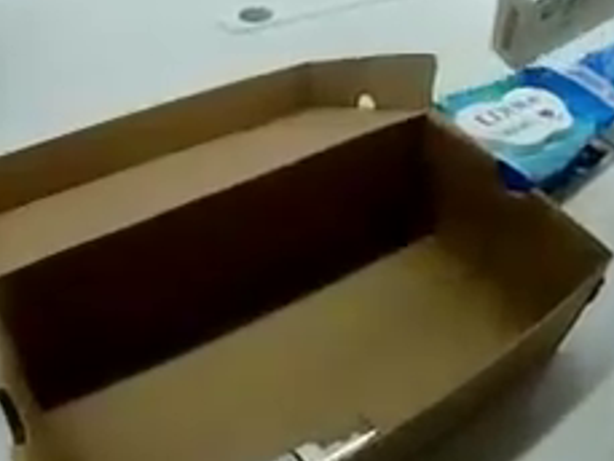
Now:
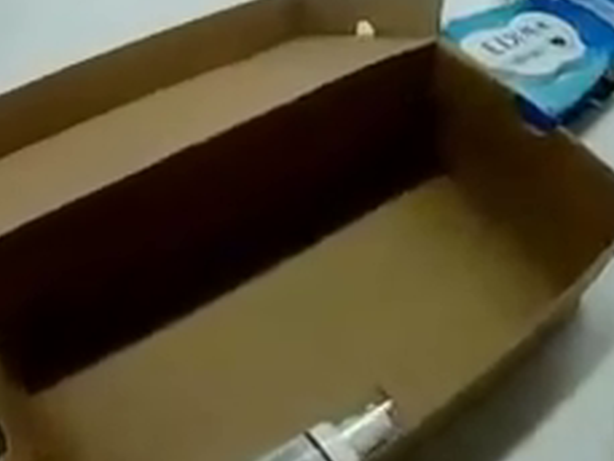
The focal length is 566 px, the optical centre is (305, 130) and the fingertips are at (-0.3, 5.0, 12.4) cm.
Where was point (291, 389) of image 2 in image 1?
[283, 415]
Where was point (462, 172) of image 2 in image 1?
[448, 231]
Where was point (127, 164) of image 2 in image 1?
[148, 209]
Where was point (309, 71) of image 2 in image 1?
[313, 136]
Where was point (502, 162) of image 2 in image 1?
[484, 221]
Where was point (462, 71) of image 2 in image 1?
[450, 140]
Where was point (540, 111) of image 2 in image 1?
[522, 176]
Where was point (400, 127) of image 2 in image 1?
[394, 190]
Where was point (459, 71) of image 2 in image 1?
[447, 140]
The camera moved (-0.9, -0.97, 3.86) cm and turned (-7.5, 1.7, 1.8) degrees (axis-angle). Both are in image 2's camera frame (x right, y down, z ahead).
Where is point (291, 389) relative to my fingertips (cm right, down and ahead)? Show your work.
Same point in image 1: (283, 415)
Lens distortion: too large to triangulate
Depth ≈ 25.8 cm
Right of the camera ≈ -0.7 cm
Down from the camera ≈ 12.8 cm
Offset = (right, down, depth) - fingertips = (-0.7, 12.8, 25.8) - (-0.3, 5.0, 12.4) = (-0.4, 7.8, 13.4) cm
Between the fingers? no
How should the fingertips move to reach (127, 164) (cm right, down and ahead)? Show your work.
Same point in image 1: (148, 209)
Lens distortion: small
With the camera's turn undone = (148, 209) rotated by (7.5, -1.7, -1.8) degrees = (133, 140)
Shift in y = 140 - 164 = -24 px
Pixels from centre = 140 - 130 = 10 px
Depth = (focal length · move down - pixels from centre · move ahead) / shift = (566 · (-0.97) - 10 · 3.86) / (-24) = (-549.02 - 38.6) / (-24) = -587.62 / (-24) = 24.5 cm
Right of the camera ≈ -8.0 cm
Down from the camera ≈ 1.6 cm
Offset = (right, down, depth) - fingertips = (-8.0, 1.6, 24.5) - (-0.3, 5.0, 12.4) = (-7.7, -3.4, 12.1) cm
Between the fingers? no
